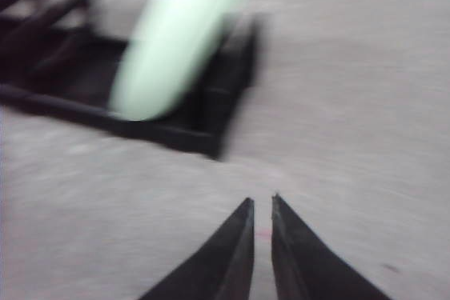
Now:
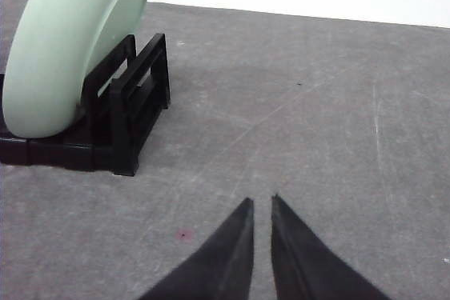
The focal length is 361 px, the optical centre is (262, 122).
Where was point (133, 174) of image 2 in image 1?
[220, 160]
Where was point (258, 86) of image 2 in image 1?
[345, 67]
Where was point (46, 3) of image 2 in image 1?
[164, 15]
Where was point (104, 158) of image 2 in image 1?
[196, 143]
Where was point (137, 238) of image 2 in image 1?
hidden
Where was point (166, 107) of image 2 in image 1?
[253, 85]
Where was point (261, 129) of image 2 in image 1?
[347, 122]
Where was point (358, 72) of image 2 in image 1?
out of view
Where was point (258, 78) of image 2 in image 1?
[346, 57]
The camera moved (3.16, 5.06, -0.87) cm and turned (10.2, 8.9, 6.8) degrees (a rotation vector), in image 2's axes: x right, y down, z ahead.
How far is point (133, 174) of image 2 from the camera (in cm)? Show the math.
Same point in image 1: (220, 160)
Lens distortion: small
With the camera's turn undone = (220, 160) rotated by (-10.2, -8.9, -6.8) degrees = (168, 238)
Disparity in y = 238 - 174 = 64 px
Pixels from centre = 238 - 122 = 116 px
Depth = (focal length × move down - pixels from centre × move ahead) / disparity = (361 × 5.06 - 116 × (-0.87)) / 64 = (1826.66 - (-100.92)) / 64 = 1927.58 / 64 = 30.1 cm
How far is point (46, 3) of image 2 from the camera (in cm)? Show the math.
Same point in image 1: (164, 15)
Lens distortion: small
With the camera's turn undone = (164, 15) rotated by (-10.2, -8.9, -6.8) degrees = (96, 94)
Disparity in y = 94 - 3 = 91 px
Pixels from centre = 94 - 122 = -28 px
Depth = (focal length × move down - pixels from centre × move ahead) / disparity = (361 × 5.06 - (-28) × (-0.87)) / 91 = (1826.66 - 24.36) / 91 = 1802.3 / 91 = 19.8 cm
